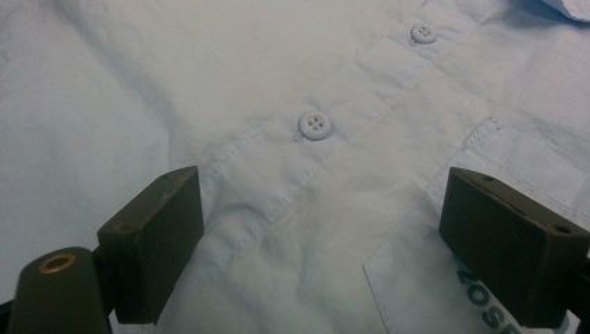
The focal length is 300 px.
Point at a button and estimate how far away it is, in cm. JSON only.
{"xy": [313, 121], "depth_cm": 11.8}
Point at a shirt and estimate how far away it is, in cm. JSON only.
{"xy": [152, 86], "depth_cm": 12.7}
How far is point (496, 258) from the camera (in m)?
0.074
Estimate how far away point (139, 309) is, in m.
0.064
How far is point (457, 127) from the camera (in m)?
0.123
